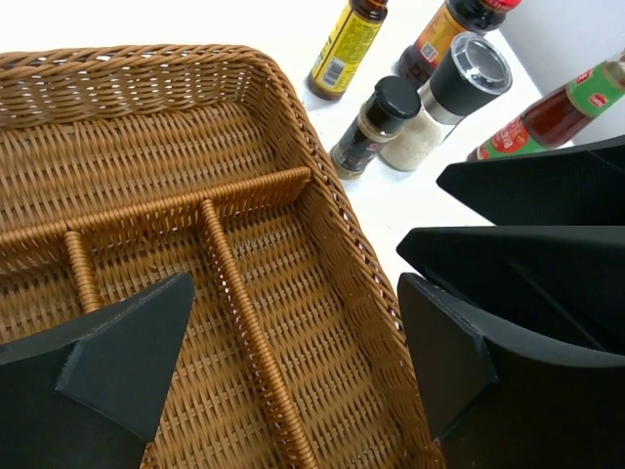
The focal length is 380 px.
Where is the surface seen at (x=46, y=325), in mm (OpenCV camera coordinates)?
(-169, 56, 246)

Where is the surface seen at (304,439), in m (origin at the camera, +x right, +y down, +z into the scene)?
(-0.001, 0.119, 0.226)

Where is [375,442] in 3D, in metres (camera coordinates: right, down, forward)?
(0.054, 0.155, 0.289)

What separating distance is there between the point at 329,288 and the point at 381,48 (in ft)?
1.090

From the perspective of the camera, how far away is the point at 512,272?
116mm

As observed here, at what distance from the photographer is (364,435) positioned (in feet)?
0.947

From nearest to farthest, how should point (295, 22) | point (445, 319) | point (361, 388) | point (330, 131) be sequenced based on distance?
point (445, 319)
point (361, 388)
point (330, 131)
point (295, 22)

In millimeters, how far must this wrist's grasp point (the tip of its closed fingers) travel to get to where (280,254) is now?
172

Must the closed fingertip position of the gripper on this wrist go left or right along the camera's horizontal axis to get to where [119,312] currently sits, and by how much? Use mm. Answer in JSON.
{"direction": "left", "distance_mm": 45}

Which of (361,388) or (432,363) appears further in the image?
(361,388)

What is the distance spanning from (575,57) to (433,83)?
1.354ft

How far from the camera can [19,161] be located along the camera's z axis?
0.903 ft

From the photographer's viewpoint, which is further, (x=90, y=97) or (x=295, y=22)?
(x=295, y=22)

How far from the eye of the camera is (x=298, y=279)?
0.319 m

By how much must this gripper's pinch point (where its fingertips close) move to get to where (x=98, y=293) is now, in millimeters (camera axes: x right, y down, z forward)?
(-116, 15, 70)

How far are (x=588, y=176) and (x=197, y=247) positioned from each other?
0.821 feet

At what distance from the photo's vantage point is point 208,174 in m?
0.325

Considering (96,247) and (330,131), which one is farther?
(330,131)

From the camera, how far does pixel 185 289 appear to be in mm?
145

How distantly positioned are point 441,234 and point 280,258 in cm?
20.8

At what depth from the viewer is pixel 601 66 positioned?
1.085ft

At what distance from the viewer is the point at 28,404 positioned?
6.5 centimetres

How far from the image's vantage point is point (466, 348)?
0.281 feet

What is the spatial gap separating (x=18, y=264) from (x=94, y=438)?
20.4 centimetres

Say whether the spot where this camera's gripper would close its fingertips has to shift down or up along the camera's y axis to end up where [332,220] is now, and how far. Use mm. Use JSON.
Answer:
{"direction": "up", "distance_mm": 32}

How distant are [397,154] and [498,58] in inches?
4.75

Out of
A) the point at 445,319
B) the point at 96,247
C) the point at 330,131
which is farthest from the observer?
the point at 330,131
